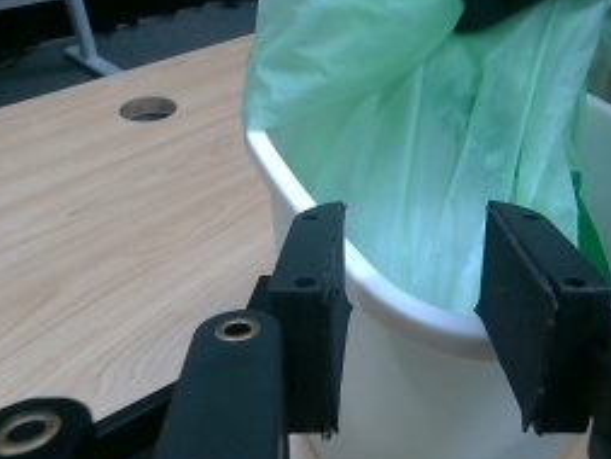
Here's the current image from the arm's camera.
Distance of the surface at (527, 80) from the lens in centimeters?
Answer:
16.6 centimetres
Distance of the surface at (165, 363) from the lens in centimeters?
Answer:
28.4 centimetres
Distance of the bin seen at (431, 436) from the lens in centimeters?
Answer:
14.1 centimetres
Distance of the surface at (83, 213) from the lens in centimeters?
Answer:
38.2 centimetres
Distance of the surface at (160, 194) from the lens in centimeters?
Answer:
40.0 centimetres
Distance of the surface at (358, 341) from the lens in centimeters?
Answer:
13.0 centimetres
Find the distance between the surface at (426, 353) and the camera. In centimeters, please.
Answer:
10.1 centimetres
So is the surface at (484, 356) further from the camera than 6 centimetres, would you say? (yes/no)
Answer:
yes
